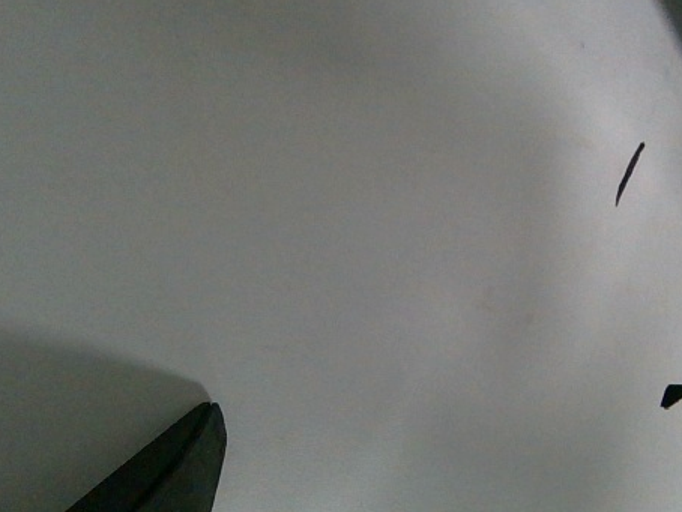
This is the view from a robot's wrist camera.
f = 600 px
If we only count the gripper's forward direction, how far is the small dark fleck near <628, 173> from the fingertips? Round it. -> Roughly 4 in ahead of the tips.
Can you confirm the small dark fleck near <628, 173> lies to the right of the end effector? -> Yes.
